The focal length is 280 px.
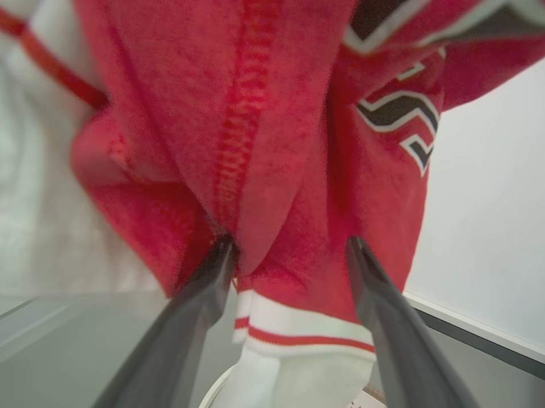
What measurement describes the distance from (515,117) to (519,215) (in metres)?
0.16

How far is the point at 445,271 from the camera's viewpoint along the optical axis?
536 mm

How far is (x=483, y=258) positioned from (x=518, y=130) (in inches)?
9.20

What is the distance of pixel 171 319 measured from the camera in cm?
7.0

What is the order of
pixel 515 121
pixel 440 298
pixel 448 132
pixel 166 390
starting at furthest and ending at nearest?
pixel 440 298, pixel 448 132, pixel 515 121, pixel 166 390

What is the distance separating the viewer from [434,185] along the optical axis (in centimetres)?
48.4

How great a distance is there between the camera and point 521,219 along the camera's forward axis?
0.41m

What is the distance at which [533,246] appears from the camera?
1.343 ft

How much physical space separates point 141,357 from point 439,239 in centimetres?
58.3

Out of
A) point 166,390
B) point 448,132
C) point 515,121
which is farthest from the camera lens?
point 448,132

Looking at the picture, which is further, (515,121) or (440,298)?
(440,298)

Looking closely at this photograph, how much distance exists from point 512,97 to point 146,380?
0.51 m

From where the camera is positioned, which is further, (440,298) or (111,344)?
(440,298)

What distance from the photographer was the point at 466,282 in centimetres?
51.3

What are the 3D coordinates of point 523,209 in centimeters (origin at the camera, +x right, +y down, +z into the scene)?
(39.9, 0.8, 40.2)

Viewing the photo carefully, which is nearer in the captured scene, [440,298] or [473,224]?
[473,224]

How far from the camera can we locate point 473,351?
1.683ft

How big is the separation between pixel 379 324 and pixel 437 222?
52.4cm

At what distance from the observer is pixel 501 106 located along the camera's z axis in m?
0.38

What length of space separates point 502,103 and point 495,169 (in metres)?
0.10

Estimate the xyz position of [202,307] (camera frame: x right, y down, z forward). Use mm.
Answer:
(-19, 29, 77)

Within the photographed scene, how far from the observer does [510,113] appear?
1.221ft

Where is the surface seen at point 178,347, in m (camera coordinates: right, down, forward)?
(-0.022, 0.034, 0.065)
